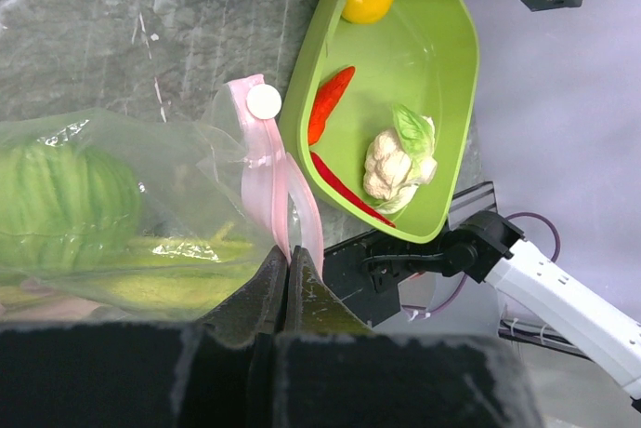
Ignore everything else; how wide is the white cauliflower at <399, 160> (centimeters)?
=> 8.6 cm.
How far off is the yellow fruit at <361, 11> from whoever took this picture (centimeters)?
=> 48.5 cm.
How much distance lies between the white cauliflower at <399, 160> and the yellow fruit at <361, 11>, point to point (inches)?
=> 7.4 in.
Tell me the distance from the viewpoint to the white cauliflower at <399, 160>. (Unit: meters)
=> 0.481 m.
